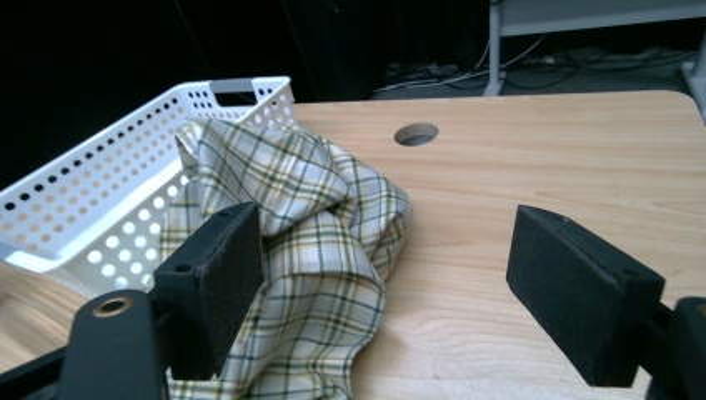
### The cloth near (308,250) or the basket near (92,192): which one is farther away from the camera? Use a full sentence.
Out of the cloth near (308,250) and the basket near (92,192), the one further from the camera is the basket.

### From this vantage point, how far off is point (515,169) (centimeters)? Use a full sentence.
The distance from the camera to point (515,169) is 32.7 cm.

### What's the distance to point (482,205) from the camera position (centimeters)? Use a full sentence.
The depth of point (482,205) is 30.2 cm.

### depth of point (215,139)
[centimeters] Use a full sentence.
Point (215,139) sits 20.3 cm from the camera.

